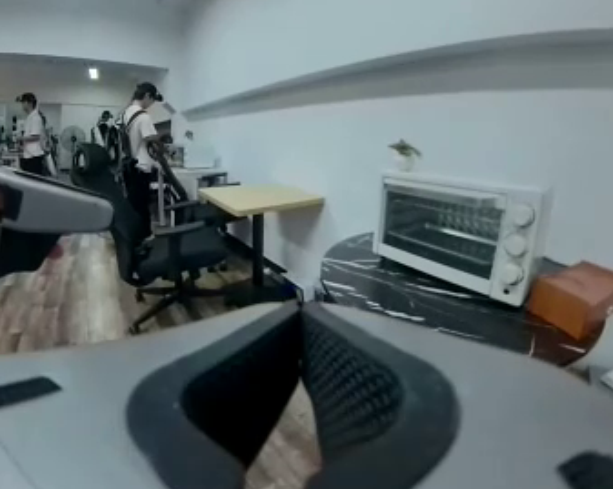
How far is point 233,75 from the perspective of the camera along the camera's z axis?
204.8cm

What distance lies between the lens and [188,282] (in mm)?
1724

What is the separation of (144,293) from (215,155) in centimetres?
168.5

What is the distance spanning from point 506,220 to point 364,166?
3.254ft

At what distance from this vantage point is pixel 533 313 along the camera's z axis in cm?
52.3

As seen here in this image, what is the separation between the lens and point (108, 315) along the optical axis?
1.55 m

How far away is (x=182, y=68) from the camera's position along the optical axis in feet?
10.14

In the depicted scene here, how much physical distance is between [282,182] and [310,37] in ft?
3.44

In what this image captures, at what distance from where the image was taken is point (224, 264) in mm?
2371

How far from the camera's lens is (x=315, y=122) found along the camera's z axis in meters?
1.62

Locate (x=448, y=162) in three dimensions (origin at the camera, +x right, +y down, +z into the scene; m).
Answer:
(0.620, -0.330, 1.069)

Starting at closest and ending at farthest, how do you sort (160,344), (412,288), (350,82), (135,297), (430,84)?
(160,344) → (412,288) → (430,84) → (350,82) → (135,297)

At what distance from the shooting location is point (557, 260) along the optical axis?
2.722 feet

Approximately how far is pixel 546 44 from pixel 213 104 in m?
2.84

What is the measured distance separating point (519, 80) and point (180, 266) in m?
1.71

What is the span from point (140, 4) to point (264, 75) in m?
2.95

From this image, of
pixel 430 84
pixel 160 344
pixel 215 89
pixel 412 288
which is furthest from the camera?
pixel 215 89

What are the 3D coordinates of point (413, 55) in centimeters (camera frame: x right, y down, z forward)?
(47.8, -79.4, 94.4)

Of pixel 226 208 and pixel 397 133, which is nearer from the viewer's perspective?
pixel 397 133

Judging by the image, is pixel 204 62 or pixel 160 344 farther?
pixel 204 62

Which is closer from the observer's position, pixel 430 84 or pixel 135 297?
pixel 430 84

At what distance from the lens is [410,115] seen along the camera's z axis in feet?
3.75

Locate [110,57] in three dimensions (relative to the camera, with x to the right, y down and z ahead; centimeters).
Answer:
(-268.9, -231.2, 259.9)
